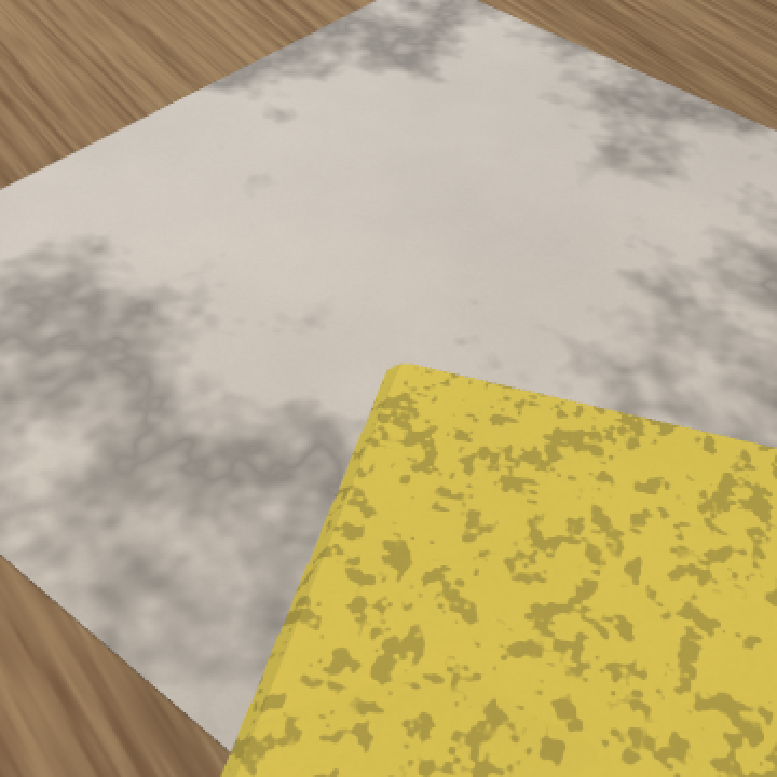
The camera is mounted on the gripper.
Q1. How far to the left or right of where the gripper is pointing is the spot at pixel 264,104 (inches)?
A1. Left: 2.1 in.

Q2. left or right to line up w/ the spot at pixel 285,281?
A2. Left.

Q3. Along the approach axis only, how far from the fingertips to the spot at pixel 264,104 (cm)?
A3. Around 19.0 cm.

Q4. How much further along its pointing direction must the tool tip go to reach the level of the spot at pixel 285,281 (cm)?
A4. Around 13.3 cm.

